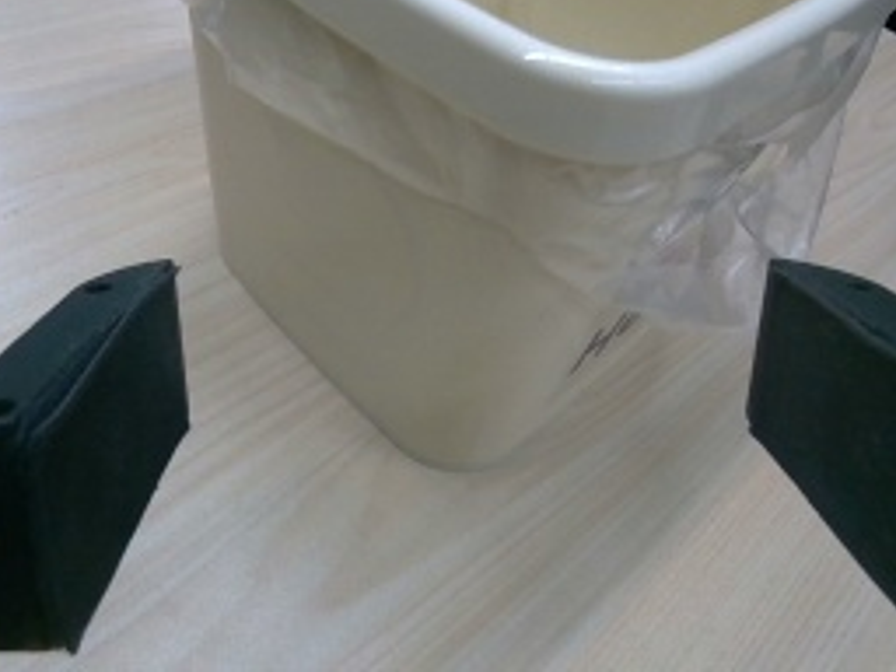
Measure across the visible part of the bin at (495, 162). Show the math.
Actual span ≈ 18.7 cm
Opposite edges: (208, 148), (834, 148)
Span in pixels = 834 − 208 = 626 px
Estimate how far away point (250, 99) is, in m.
0.207
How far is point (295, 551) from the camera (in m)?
0.214
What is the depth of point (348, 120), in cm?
16.8
